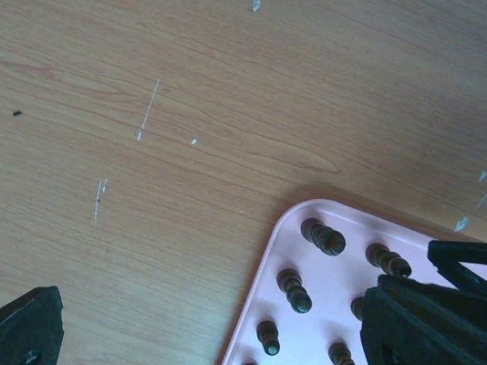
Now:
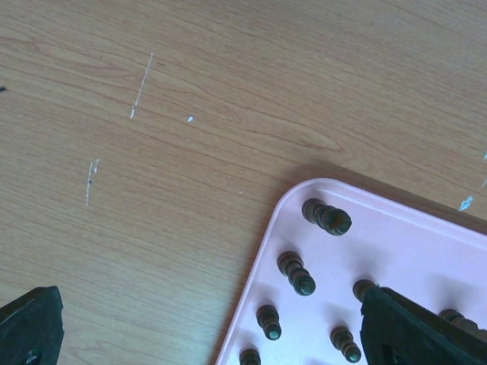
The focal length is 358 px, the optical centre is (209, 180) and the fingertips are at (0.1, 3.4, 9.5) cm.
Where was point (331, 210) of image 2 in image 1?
[327, 231]
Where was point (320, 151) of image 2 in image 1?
[318, 173]
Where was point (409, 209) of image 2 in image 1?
[405, 229]
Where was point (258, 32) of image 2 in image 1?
[259, 59]
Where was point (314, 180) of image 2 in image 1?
[312, 200]
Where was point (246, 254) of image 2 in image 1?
[247, 271]
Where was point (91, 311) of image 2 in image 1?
[98, 324]
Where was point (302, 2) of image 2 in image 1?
[300, 31]
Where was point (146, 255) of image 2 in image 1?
[151, 270]
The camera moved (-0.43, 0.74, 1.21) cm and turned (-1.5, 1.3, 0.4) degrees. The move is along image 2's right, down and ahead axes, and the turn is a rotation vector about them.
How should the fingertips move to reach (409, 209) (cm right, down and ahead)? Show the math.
Match in image 1: (405, 229)
Lens distortion: small
Without the rotation = (405, 229) rotated by (1.5, -1.3, -0.4) degrees = (394, 218)
Disparity in x = 394 − 409 = -15 px
Pixels from centre = 394 − 209 = 185 px
Depth = (focal length × move right − pixels from centre × move ahead) ÷ disparity = (358 × (-0.43) − 185 × 1.21) ÷ (-15) = (-153.94 − 223.85) ÷ (-15) = -377.79 ÷ (-15) = 25.2 cm
Right of the camera = (x − centre x) × depth ÷ focal length = (409 − 209) × 25.2 ÷ 358 = 14.1 cm
Down from the camera = (y − centre y) × depth ÷ focal length = (209 − 180) × 25.2 ÷ 358 = 2.0 cm
Offset = (right, down, depth) − fingertips = (14.1, 2.0, 25.2) − (0.1, 3.4, 9.5) = (14.0, -1.4, 15.7) cm
Would the fingertips close on that exact spot? no
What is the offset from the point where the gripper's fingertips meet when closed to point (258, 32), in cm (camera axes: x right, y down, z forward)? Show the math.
Match in image 1: (259, 59)
Lens distortion: small
Without the rotation = (259, 59) rotated by (1.5, -1.3, -0.4) degrees = (250, 49)
Disparity in y = 49 − 32 = 17 px
Pixels from centre = 49 − 180 = -131 px
Depth = (focal length × move down − pixels from centre × move ahead) ÷ disparity = (358 × 0.74 − (-131) × 1.21) ÷ 17 = (264.92 − (-158.51)) ÷ 17 = 423.43 ÷ 17 = 24.9 cm
Right of the camera = (x − centre x) × depth ÷ focal length = (258 − 209) × 24.9 ÷ 358 = 3.4 cm
Down from the camera = (y − centre y) × depth ÷ focal length = (32 − 180) × 24.9 ÷ 358 = -10.3 cm
Offset = (right, down, depth) − fingertips = (3.4, -10.3, 24.9) − (0.1, 3.4, 9.5) = (3.3, -13.7, 15.4) cm
Would the fingertips close on that exact spot? no
